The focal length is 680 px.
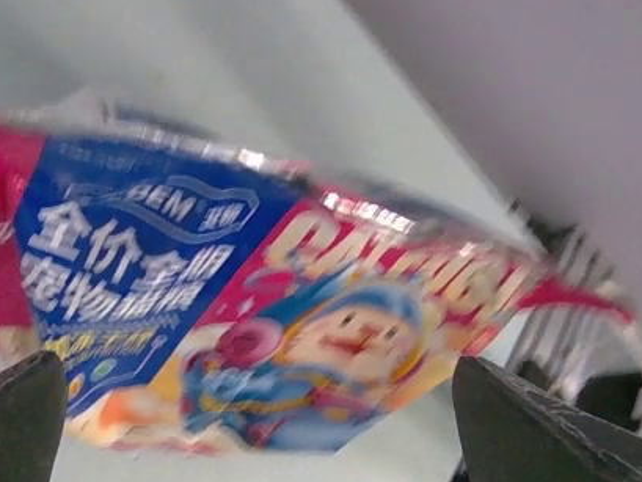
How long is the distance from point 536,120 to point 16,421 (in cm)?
76.2

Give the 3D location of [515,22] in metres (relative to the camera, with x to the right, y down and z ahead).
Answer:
(0.200, -0.226, 0.738)

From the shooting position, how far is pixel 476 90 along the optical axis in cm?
80.9

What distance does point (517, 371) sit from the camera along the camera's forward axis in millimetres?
714

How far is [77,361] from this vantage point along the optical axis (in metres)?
0.290

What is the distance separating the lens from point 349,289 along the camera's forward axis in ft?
1.020

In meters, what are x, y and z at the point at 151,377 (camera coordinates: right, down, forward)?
(-0.086, 0.069, 0.330)

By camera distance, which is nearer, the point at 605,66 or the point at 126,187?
the point at 126,187

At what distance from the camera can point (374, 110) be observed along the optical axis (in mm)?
707

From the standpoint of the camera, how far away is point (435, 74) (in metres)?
0.815

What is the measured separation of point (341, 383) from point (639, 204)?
0.576m

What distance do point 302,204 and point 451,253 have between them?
8.9 cm

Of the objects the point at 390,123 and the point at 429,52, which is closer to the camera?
the point at 390,123

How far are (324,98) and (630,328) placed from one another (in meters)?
0.494

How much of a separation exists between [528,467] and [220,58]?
1.796ft

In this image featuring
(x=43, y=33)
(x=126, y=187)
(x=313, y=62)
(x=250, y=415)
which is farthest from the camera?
(x=313, y=62)

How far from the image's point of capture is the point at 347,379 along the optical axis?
36.1cm

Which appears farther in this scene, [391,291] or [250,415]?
[250,415]

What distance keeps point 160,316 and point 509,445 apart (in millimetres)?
205

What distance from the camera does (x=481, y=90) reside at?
0.806 meters

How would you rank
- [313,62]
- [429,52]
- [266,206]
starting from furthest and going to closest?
[429,52], [313,62], [266,206]

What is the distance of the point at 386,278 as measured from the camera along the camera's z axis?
0.313 m

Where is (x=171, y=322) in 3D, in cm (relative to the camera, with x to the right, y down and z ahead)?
(-6.8, 3.7, 29.8)
